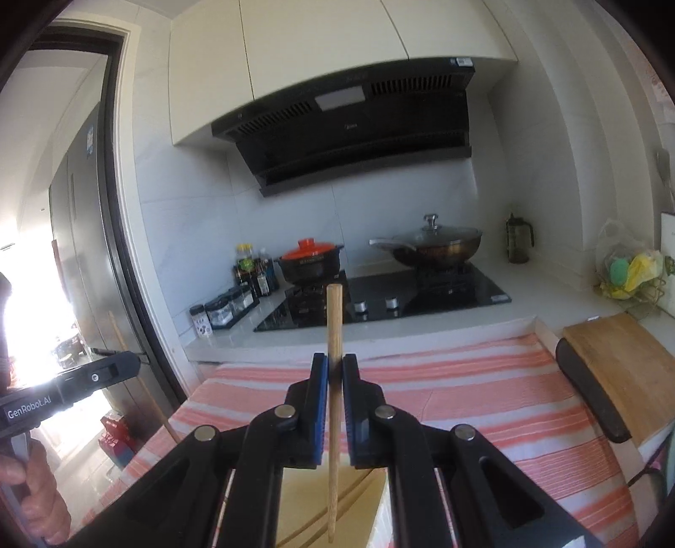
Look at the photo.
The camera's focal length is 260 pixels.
Query: In three-dimensional space, how far apart are the upright chopstick at (x=334, y=321) and the spot at pixel (x=235, y=353)? (in centimetres) Answer in JSON.
Result: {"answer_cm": 64.7}
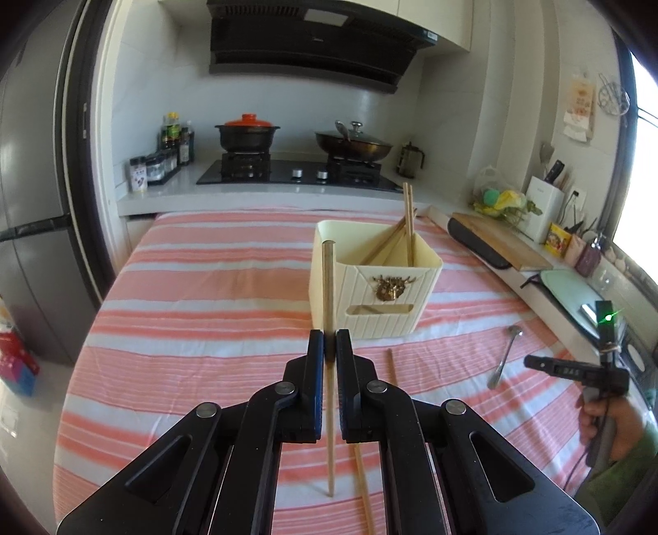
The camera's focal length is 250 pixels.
Query: In three-dimensional space, how far apart are the spot at pixel (x=247, y=144) and the cream holder at (x=383, y=296)? (in centimetres) Answer in JSON.
Result: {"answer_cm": 77.2}
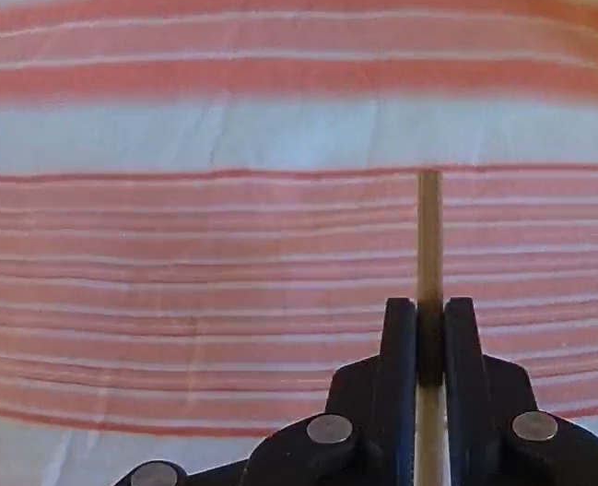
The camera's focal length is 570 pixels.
Query: In three-dimensional space, how far apart are the spot at pixel (x=246, y=219) and the striped tablecloth at (x=245, y=41)? (in centimetres) Answer in JSON.
Result: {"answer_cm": 7.0}
